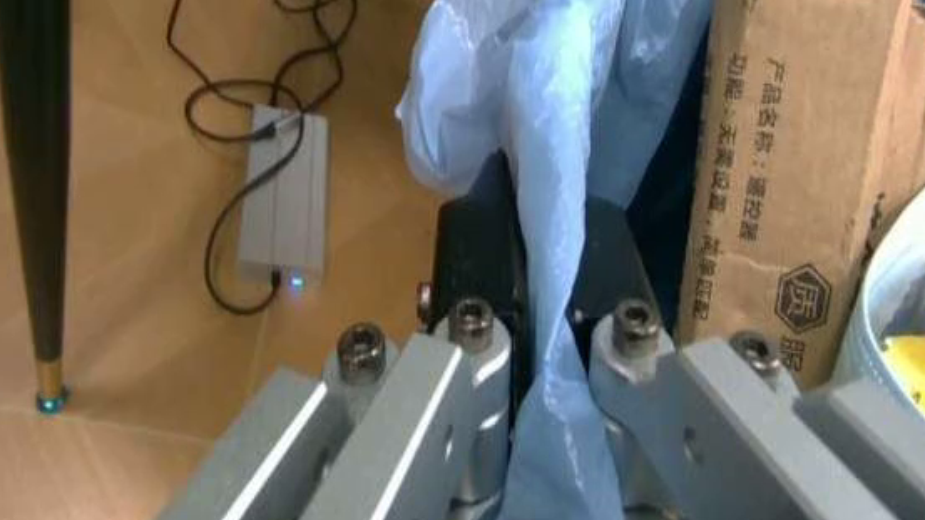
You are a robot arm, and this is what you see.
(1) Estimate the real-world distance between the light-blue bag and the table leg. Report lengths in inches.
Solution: 19 inches.
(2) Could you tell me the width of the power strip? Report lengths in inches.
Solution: 5 inches.
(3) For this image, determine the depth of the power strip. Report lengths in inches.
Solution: 36 inches.
